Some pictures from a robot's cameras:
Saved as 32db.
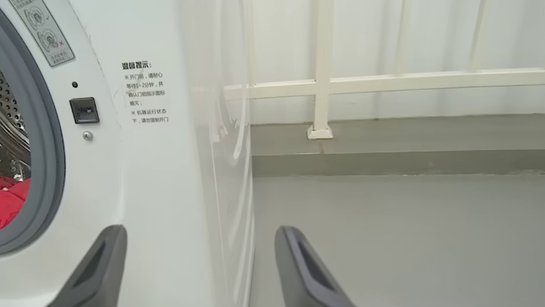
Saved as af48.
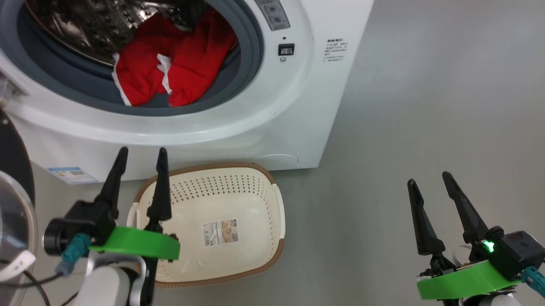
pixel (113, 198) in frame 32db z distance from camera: 33.8 centimeters
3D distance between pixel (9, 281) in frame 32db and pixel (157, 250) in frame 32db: 22.9 centimeters
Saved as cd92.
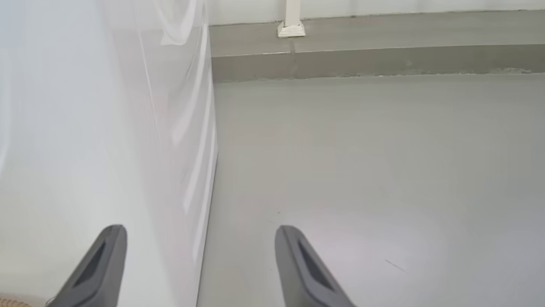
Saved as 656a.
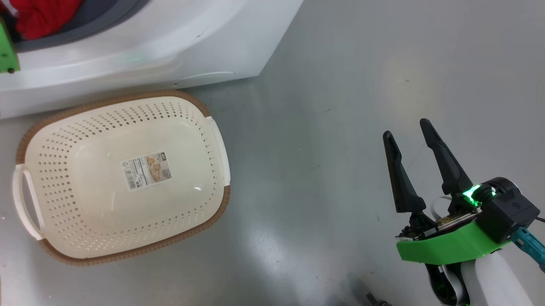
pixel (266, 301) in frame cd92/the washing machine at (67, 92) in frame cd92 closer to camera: The washing machine at (67, 92) in frame cd92
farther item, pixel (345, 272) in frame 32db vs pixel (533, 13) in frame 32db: Pixel (533, 13) in frame 32db
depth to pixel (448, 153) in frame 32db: 119.8 centimeters
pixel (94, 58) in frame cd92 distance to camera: 21.8 centimeters
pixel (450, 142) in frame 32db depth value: 124.6 centimeters
